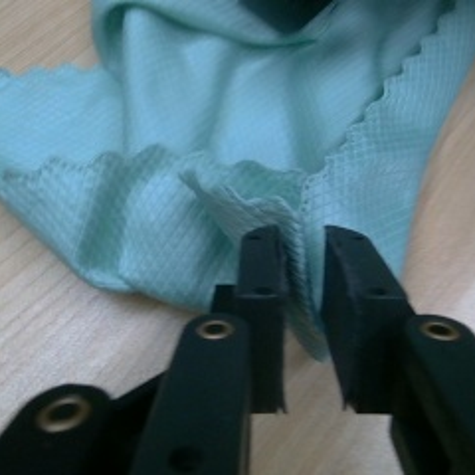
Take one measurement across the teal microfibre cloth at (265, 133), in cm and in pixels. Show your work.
Physical span ≈ 15.0 cm
Edge pixels: (59, 67), (418, 183)
Apparent span = √((418 - 59)² + (183 - 67)²) = 377 px
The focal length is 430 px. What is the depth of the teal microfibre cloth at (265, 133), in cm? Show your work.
Depth = focal length · physical span / apparent span = 430 · 15.0 / 377 = 17.1 cm
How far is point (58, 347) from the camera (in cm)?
13.5
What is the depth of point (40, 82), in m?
0.173
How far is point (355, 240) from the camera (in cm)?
9.5
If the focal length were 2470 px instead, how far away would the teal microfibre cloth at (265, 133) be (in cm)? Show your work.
Depth = focal length · physical span / apparent span = 2470 · 15.0 / 377 = 98.3 cm
